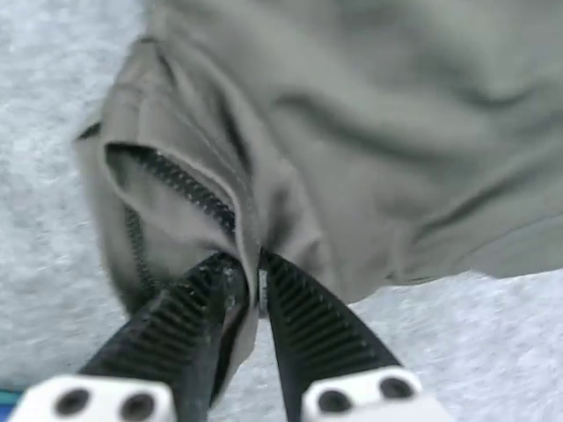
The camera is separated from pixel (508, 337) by 24.2 cm.
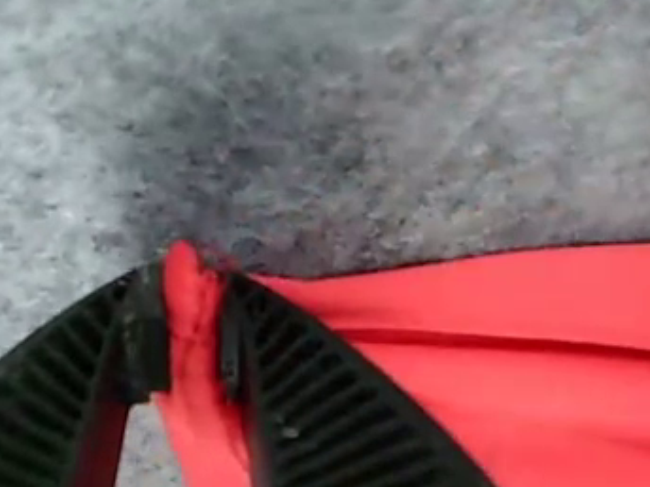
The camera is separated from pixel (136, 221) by 11.7 cm.
